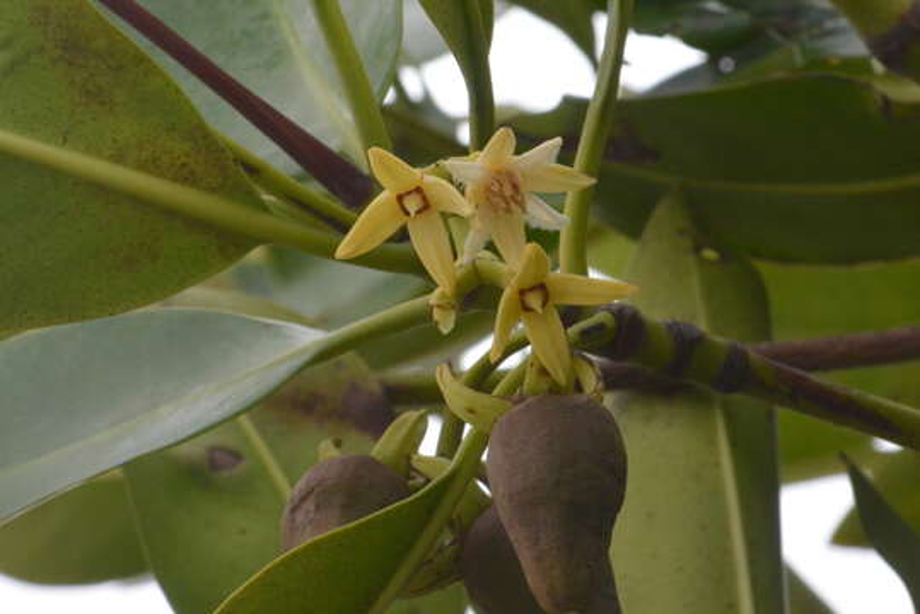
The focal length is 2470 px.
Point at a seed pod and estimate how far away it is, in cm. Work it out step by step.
Location: (338, 497)
Opposite edges: (282, 524), (393, 471)
Span in the image = √((393 - 282)² + (524 - 471)²) = 123 px
True span ≈ 2.2 cm
Distance = focal length × true span / span in the image = 2470 × 2.2 / 123 = 44.2 cm
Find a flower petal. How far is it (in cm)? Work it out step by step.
Location: (584, 290)
Opposite edges: (547, 287), (634, 290)
Span in the image = √((634 - 547)² + (290 - 287)²) = 87 px
True span ≈ 1.4 cm
Distance = focal length × true span / span in the image = 2470 × 1.4 / 87 = 39.7 cm
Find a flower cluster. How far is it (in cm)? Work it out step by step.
Location: (489, 220)
Opposite edges: (372, 149), (605, 302)
Span in the image = √((605 - 372)² + (302 - 149)²) = 279 px
True span ≈ 4.6 cm
Distance = focal length × true span / span in the image = 2470 × 4.6 / 279 = 40.7 cm
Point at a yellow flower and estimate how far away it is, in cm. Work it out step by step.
Location: (512, 193)
Opposite edges: (463, 261), (557, 137)
Span in the image = √((557 - 463)² + (261 - 137)²) = 156 px
True span ≈ 2.6 cm
Distance = focal length × true span / span in the image = 2470 × 2.6 / 156 = 41.2 cm
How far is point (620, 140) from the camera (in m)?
0.582
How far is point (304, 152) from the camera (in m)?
0.475
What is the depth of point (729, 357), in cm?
47.2
